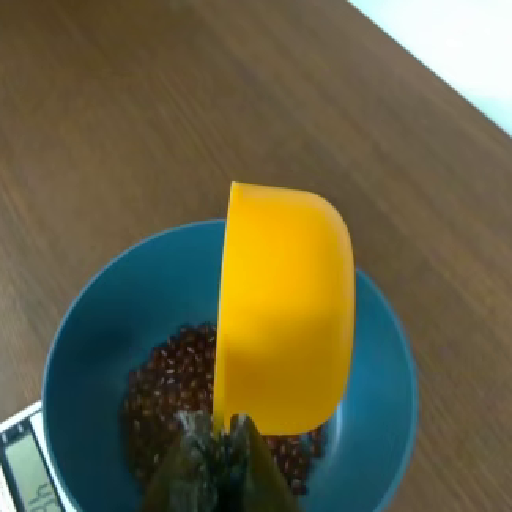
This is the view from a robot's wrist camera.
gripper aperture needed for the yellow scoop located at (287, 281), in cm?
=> 3.0 cm
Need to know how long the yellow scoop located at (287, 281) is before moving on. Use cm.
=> Estimated 5.6 cm.
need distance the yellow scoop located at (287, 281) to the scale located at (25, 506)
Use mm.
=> It's about 251 mm.
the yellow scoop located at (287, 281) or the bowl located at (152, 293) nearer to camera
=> That's the yellow scoop.
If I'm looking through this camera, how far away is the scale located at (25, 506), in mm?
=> Roughly 281 mm from the viewpoint.
